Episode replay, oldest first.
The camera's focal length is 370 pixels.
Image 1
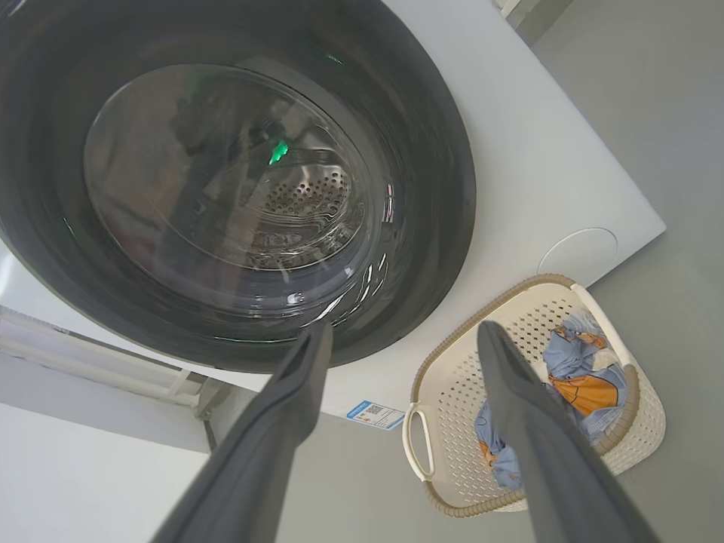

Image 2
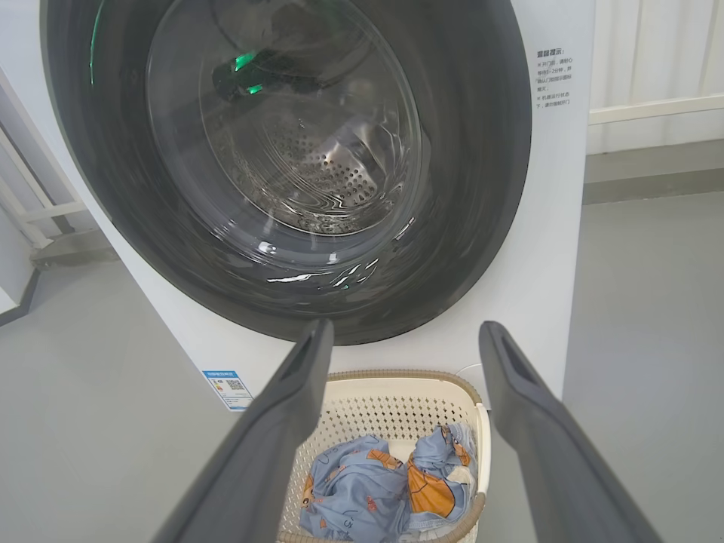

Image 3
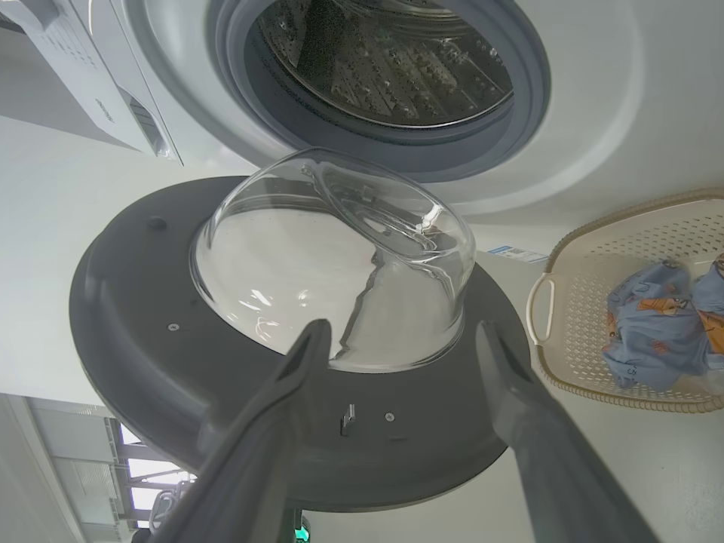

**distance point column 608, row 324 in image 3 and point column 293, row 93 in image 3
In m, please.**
0.564

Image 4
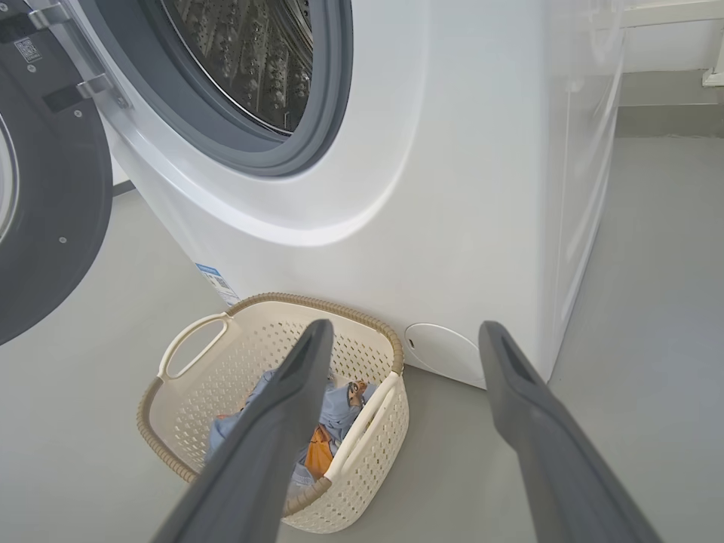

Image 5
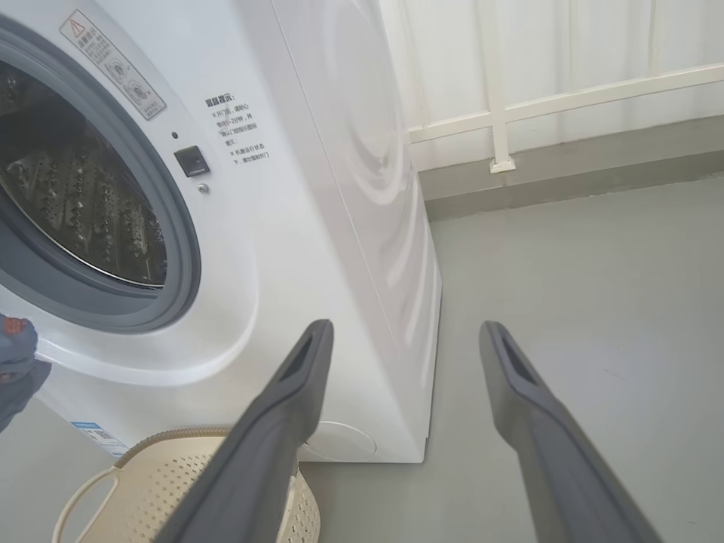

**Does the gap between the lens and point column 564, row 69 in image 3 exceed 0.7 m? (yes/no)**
no

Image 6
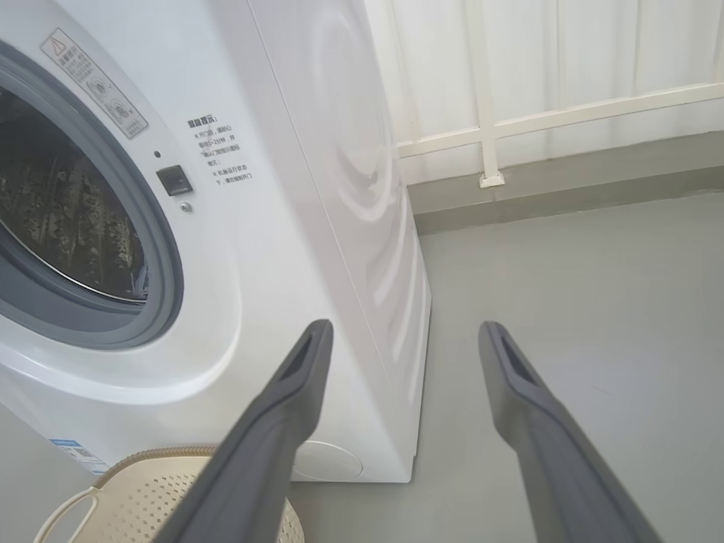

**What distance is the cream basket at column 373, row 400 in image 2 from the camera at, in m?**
0.548

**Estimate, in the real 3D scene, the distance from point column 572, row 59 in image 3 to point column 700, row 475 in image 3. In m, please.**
0.483

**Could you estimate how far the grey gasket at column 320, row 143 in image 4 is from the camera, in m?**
0.345

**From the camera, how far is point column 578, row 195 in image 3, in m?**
0.444

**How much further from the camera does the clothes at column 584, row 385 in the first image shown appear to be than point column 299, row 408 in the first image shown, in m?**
0.295

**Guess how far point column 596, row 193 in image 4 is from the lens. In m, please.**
0.497

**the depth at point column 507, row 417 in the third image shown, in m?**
0.078

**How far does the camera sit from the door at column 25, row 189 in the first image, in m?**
0.366

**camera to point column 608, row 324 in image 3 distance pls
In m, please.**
0.540

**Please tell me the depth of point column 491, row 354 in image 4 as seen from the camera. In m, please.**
0.090

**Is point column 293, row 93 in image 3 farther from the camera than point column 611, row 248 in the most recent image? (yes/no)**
no

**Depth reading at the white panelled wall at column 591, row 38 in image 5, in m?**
0.925

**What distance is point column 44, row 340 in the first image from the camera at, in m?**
1.653

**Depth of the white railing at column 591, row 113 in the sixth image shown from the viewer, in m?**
0.983

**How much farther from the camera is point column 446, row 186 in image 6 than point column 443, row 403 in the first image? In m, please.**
0.678

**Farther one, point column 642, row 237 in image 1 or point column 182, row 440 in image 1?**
point column 182, row 440 in image 1

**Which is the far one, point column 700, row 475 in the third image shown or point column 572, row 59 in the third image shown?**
point column 700, row 475 in the third image shown

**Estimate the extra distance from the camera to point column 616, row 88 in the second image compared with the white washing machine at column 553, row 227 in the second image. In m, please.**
0.698

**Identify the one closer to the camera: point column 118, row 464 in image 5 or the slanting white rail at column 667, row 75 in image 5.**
point column 118, row 464 in image 5

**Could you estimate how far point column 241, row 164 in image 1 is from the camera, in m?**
0.418

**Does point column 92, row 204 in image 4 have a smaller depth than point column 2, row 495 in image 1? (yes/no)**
yes

